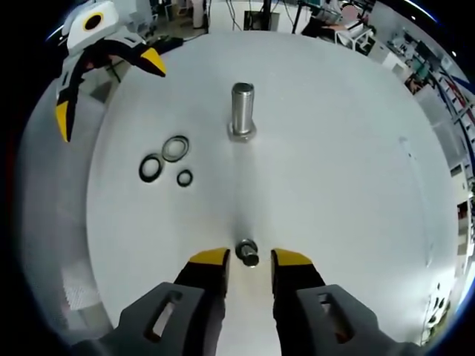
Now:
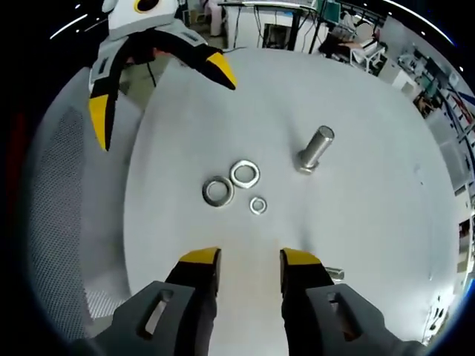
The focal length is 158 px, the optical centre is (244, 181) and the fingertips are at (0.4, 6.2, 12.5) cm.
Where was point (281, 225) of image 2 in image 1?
[208, 198]
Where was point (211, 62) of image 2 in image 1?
[144, 58]
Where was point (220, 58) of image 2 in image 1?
[152, 52]
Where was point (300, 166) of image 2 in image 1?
[232, 134]
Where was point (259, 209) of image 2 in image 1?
[186, 182]
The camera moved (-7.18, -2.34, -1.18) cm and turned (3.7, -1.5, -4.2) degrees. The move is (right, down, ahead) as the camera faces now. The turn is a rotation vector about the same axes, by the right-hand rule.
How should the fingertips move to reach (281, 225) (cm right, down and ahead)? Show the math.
Same point in image 1: (208, 198)
Lens distortion: small
With the camera's turn undone = (208, 198) rotated by (-3.7, 1.5, 4.2) degrees = (211, 206)
Disparity in x = 211 - 281 = -70 px
Pixels from centre = 211 - 244 = -33 px
Depth = (focal length * move right - pixels from centre * move ahead) / disparity = (158 * (-7.18) - (-33) * (-1.18)) / (-70) = (-1134.44 - 38.94) / (-70) = -1173.38 / (-70) = 16.8 cm
Right of the camera ≈ 4.2 cm
Down from the camera ≈ 4.9 cm
Offset = (right, down, depth) - fingertips = (4.2, 4.9, 16.8) - (0.4, 6.2, 12.5) = (3.8, -1.3, 4.3) cm
Would closing now pinch that exact spot? no
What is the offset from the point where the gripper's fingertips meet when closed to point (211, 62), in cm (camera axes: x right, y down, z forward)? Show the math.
Same point in image 1: (144, 58)
Lens distortion: too large to triangulate
Estimated depth ≈ 13.1 cm
Right of the camera ≈ -3.6 cm
Down from the camera ≈ -12.7 cm
Offset = (right, down, depth) - fingertips = (-3.6, -12.7, 13.1) - (0.4, 6.2, 12.5) = (-4.0, -18.9, 0.6) cm
Would closing now pinch that exact spot? no
